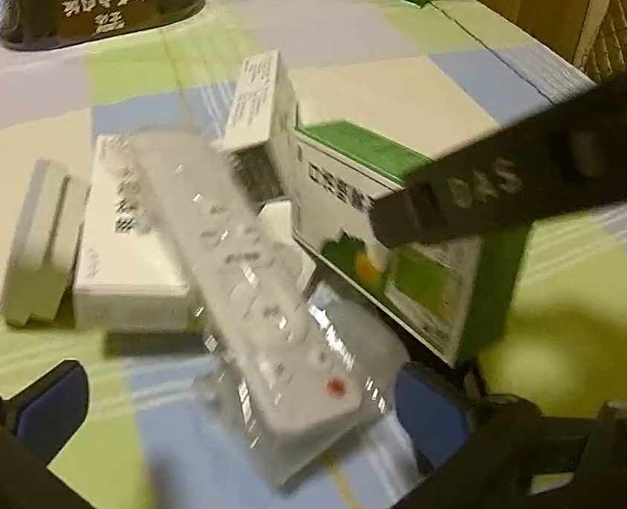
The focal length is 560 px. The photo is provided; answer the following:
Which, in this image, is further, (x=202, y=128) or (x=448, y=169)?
(x=202, y=128)

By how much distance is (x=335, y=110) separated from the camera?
1.281 ft

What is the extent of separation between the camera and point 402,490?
0.203m

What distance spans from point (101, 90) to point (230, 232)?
0.251 meters

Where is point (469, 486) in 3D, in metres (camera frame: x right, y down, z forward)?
(0.023, 0.033, 0.073)

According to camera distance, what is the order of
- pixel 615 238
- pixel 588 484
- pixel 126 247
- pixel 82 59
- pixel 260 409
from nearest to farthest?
1. pixel 588 484
2. pixel 260 409
3. pixel 126 247
4. pixel 615 238
5. pixel 82 59

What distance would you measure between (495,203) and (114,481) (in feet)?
0.573

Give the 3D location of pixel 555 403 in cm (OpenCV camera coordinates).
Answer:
(11.3, 6.9, 23.4)

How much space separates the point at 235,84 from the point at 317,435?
0.302m

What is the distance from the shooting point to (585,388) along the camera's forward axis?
0.240 meters

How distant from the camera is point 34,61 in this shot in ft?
1.396

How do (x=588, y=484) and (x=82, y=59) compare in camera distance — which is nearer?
(x=588, y=484)

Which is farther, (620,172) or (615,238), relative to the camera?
(615,238)

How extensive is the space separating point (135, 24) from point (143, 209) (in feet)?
1.021

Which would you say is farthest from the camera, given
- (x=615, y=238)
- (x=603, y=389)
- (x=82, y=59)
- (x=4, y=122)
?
(x=82, y=59)

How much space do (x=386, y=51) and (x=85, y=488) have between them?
1.370 feet

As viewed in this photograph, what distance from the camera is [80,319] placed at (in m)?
0.211

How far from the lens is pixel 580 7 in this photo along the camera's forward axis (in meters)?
0.906

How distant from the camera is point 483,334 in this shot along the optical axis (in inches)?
7.49

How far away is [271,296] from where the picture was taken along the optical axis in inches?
7.91

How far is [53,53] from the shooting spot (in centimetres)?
43.9

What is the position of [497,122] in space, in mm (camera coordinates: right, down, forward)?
(142, -98, 399)

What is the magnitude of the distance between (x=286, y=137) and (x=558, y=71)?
1.038ft
